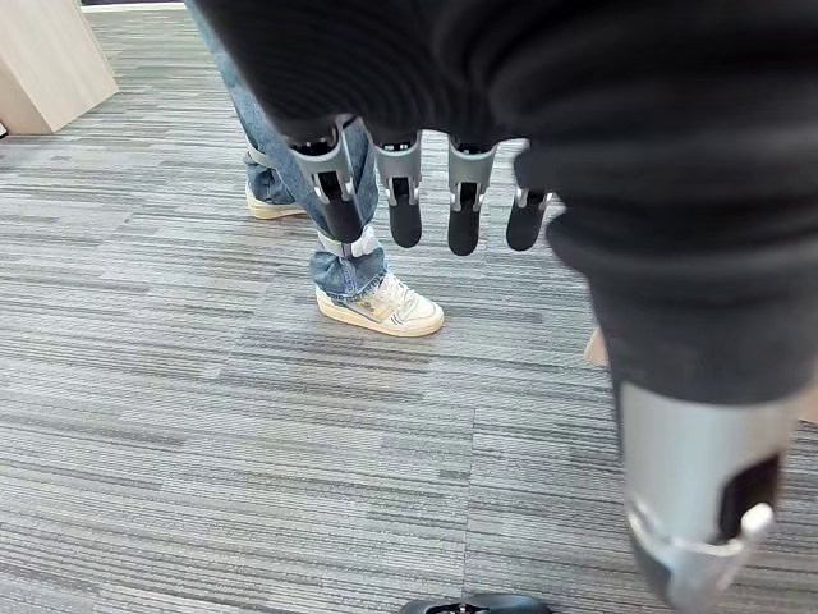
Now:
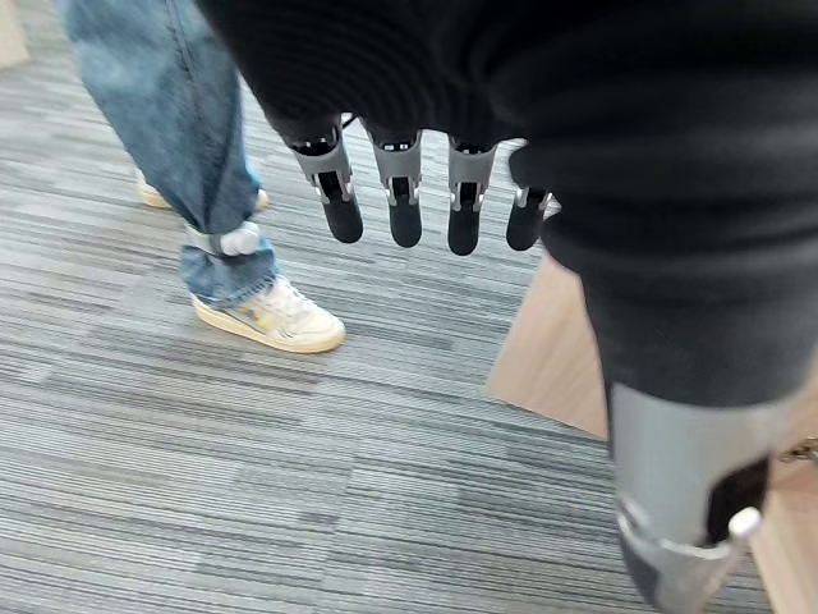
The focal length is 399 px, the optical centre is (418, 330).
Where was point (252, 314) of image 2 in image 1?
[369, 306]
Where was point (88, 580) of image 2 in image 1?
[291, 527]
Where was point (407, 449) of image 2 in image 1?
[517, 415]
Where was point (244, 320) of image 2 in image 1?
[362, 312]
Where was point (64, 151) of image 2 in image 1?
[175, 176]
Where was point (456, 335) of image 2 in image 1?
[545, 308]
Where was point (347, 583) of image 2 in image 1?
[487, 526]
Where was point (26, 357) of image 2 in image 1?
[200, 359]
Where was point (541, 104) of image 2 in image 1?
on the gripper
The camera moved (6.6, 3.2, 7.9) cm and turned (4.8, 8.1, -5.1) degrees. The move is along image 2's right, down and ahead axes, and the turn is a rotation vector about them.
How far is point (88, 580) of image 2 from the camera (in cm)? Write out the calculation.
Same point in image 1: (291, 527)
Lens distortion: small
Corrected for the turn = (291, 527) rotated by (-4.8, -8.1, 5.1) degrees = (197, 568)
Parallax in x = 197 - 88 = 109 px
Pixels from centre = 197 - 418 = -221 px
Depth = (focal length * move right - pixels from centre * move ahead) / parallax = (399 * 6.6 - (-221) * 7.9) / 109 = (2633.4 - (-1745.9)) / 109 = 4379.3 / 109 = 40.2 cm
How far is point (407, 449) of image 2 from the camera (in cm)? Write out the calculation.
Same point in image 1: (517, 415)
Lens distortion: small
Corrected for the turn = (517, 415) rotated by (-4.8, -8.1, 5.1) degrees = (451, 454)
Parallax in x = 451 - 407 = 44 px
Pixels from centre = 451 - 418 = 33 px
Depth = (focal length * move right - pixels from centre * move ahead) / parallax = (399 * 6.6 - 33 * 7.9) / 44 = (2633.4 - 260.7) / 44 = 2372.7 / 44 = 53.9 cm
